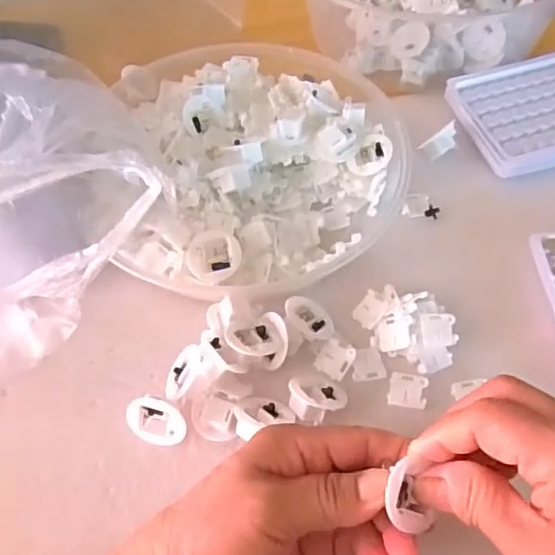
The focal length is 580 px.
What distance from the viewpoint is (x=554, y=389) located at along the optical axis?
0.327 m

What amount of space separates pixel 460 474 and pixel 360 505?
43 mm

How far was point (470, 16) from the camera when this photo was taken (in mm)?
470

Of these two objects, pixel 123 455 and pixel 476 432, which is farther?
pixel 123 455

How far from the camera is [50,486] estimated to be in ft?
1.018

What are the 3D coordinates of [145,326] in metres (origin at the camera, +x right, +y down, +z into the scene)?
(-0.083, 0.031, 0.367)

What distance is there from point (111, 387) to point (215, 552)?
136 millimetres

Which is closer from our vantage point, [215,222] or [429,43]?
[215,222]

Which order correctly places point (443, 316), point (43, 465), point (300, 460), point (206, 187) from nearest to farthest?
1. point (300, 460)
2. point (43, 465)
3. point (443, 316)
4. point (206, 187)

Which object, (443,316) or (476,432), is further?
(443,316)

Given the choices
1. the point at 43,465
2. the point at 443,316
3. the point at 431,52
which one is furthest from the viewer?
the point at 431,52

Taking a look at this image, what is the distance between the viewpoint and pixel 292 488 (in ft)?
0.815

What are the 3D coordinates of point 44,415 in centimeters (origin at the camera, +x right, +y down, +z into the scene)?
(-13.2, 7.9, 33.1)

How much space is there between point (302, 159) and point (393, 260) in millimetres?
96

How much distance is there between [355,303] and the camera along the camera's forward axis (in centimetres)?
36.9

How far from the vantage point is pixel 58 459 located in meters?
0.318

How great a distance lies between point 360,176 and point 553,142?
0.144m

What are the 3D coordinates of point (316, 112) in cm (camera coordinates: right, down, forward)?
(2.8, -11.8, 41.8)

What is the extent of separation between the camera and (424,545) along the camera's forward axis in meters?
0.288

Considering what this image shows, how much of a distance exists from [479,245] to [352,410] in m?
0.146

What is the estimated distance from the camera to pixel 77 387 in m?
0.342

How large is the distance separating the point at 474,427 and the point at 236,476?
0.332 feet

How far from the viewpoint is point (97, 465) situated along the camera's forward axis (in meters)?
0.318
